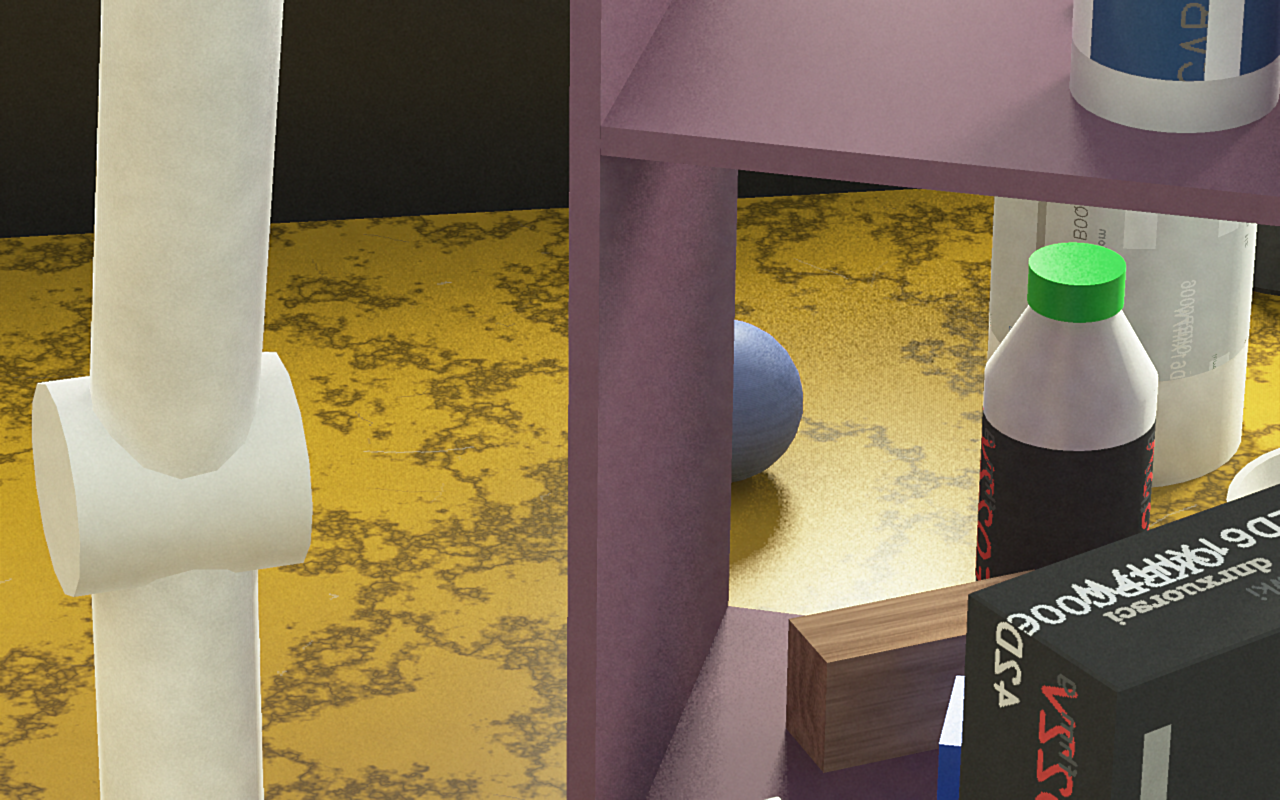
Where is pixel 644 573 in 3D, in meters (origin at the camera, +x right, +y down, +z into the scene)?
(0.001, 0.050, 1.511)

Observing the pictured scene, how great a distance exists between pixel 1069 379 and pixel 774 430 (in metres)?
0.148

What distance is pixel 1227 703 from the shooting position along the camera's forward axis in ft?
4.141

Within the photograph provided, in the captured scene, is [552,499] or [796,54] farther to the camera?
[552,499]

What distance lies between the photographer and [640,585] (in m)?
1.507

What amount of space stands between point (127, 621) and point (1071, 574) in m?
0.259

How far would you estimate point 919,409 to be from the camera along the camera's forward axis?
1.796 meters

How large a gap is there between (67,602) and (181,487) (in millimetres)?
330

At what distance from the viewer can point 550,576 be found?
5.542 ft

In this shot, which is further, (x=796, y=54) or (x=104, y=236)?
(x=796, y=54)

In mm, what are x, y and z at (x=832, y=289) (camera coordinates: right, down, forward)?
(69, -40, 1878)

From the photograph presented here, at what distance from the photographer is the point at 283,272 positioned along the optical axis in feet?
6.188

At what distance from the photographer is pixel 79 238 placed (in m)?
1.909

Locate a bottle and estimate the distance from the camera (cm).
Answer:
[1065, 419], 160.5 cm

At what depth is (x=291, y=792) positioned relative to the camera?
61.81 inches

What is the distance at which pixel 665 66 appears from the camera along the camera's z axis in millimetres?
1415

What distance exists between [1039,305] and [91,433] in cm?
37.3
